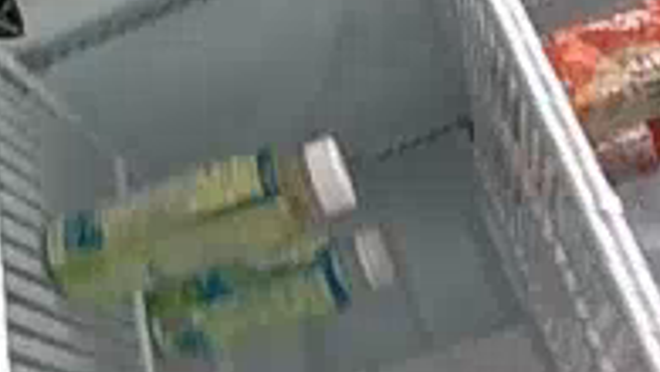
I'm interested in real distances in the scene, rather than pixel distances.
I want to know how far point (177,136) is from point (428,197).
roughly 24.5 centimetres
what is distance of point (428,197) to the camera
roughly 69.9 centimetres
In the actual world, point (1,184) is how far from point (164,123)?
roughly 18.3 centimetres
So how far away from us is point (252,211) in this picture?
roughly 39.6 centimetres
